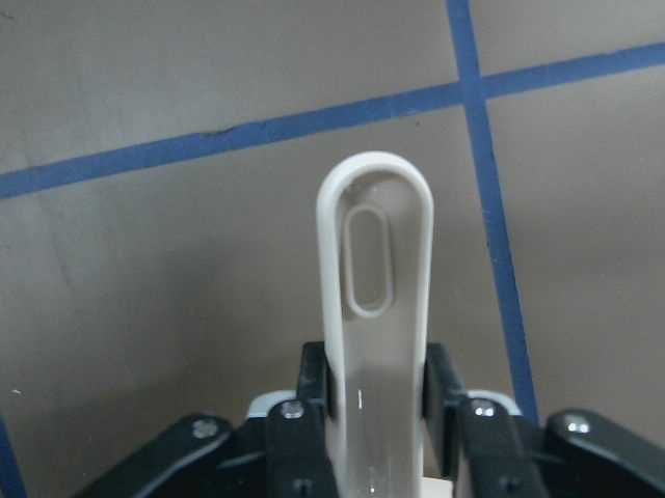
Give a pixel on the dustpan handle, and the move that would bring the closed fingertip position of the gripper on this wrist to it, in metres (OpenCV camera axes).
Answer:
(374, 260), offset (-0.001, -0.035, -0.008)

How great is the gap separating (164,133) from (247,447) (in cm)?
14.5

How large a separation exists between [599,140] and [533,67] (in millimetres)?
44

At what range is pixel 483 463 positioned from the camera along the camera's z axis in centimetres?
8.4

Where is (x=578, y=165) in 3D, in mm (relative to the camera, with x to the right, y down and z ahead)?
(107, -37, 218)

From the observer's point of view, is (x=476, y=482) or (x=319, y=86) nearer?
(x=476, y=482)

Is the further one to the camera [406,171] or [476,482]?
[406,171]

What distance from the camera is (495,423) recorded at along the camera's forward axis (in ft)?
0.337

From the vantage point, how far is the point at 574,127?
21.6cm

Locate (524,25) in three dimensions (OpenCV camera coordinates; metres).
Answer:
(0.079, -0.096, 0.210)

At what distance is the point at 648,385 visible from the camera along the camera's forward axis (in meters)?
0.234

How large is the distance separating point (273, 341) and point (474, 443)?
0.141 meters

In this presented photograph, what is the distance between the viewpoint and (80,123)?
0.659ft

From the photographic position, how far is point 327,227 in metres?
0.129

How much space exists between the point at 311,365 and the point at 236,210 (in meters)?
0.095

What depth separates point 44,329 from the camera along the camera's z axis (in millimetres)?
209

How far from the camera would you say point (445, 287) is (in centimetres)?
22.0
